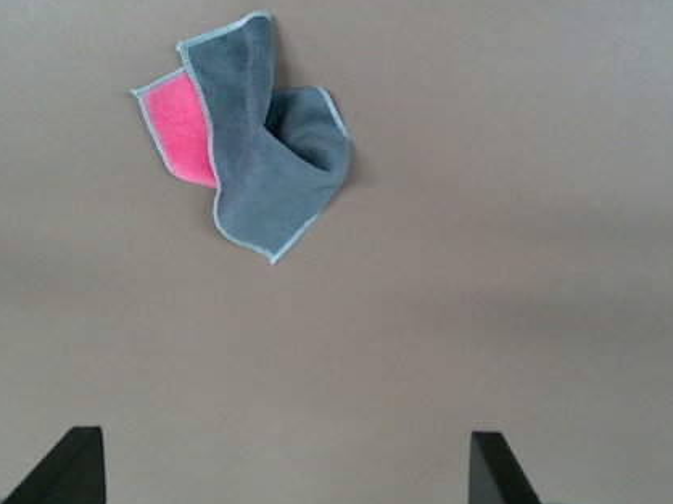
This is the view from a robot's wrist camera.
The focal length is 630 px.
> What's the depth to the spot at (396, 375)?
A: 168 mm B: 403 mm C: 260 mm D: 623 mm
D
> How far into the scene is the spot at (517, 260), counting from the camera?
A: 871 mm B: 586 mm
B
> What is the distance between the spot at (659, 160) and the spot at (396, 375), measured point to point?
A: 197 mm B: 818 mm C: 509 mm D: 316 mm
D
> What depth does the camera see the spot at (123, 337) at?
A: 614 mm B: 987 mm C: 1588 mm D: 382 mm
A
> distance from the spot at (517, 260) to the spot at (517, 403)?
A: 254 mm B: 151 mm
B
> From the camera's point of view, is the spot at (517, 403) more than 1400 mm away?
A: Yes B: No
B
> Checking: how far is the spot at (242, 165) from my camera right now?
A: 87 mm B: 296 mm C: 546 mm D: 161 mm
C
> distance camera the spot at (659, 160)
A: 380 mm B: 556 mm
B
